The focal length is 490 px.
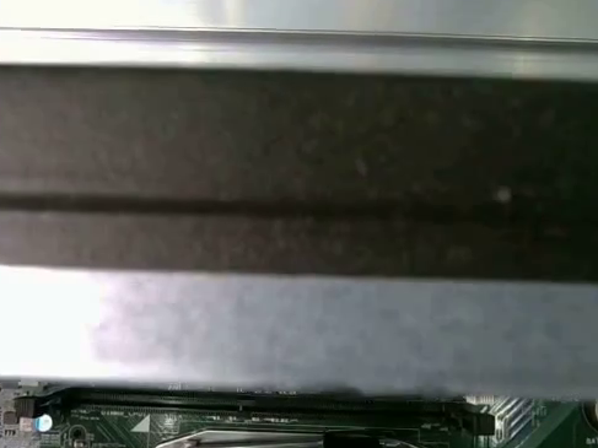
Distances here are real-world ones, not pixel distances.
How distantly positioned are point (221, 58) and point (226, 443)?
0.157 meters

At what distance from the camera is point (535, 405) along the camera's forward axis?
0.167 meters

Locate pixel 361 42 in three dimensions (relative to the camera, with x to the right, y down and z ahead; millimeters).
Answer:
(27, -79, 215)

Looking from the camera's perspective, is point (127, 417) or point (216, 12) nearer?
point (127, 417)

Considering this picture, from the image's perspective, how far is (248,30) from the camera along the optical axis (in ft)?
0.715

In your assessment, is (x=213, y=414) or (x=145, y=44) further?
(x=145, y=44)

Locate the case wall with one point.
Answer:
(316, 134)

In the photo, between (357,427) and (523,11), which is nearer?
(357,427)

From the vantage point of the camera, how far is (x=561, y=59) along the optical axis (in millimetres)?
211

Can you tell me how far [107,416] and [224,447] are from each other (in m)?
0.044

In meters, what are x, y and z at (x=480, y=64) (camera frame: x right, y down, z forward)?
(0.079, -0.069, 0.211)

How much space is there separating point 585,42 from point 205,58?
16.5 cm

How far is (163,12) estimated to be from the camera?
22.1cm

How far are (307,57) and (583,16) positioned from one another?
4.80 inches

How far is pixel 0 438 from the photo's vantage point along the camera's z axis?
17.2 cm

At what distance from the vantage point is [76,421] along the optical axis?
0.172 meters

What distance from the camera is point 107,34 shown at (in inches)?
8.67

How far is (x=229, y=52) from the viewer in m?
0.217
